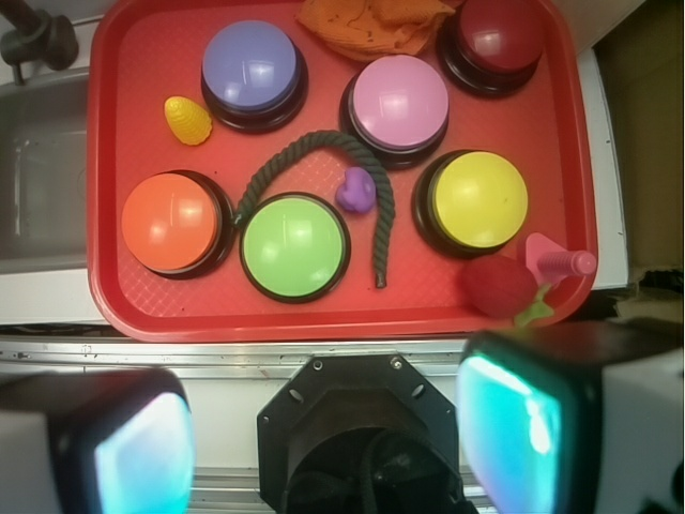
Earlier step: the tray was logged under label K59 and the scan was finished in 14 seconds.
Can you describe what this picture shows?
A robot gripper's camera looks down at a red tray holding six round buttons in different colours, a dark green rope, an orange cloth and a few small toy-like items, with a sink to the left.
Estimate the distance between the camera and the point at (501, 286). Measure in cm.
24.9 cm
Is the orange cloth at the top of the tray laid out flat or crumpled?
The orange cloth is crumpled.
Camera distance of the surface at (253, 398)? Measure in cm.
28.5 cm
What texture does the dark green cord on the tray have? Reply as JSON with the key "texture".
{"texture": "twisted"}
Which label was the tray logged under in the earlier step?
The tray was logged under label K59.
